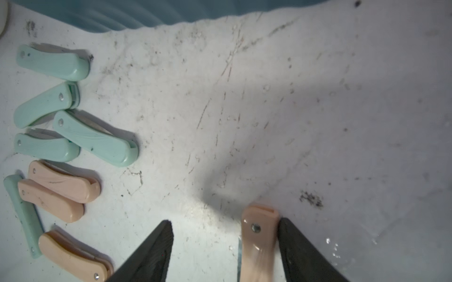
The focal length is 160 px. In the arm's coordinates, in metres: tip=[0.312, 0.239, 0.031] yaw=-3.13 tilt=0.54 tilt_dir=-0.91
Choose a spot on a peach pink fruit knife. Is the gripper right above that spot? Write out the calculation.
Peach pink fruit knife: at (259, 239)
Where the gripper would land: (231, 217)
Error right in the picture: about 0.020 m
Error up in the picture: about -0.004 m
Picture right, in the arm's axes = (cos(yaw), sin(yaw)) = (cos(-3.13), sin(-3.13)) = (-1.000, -0.012)
Picture up, in the arm's axes = (-sin(yaw), cos(yaw)) = (0.012, -1.000)
Move = error right * picture right + error up * picture up = 0.020 * (-1.000, -0.012) + (-0.004) * (0.012, -1.000) = (-0.020, 0.004) m
New position = tip + move = (0.312, 0.239) + (-0.020, 0.004) = (0.292, 0.243) m
Length of the move = sqrt((-0.020)^2 + 0.004^2) = 0.02040 m
Lined up (within 0.02 m)? 0.02040 >= 0.02, so no
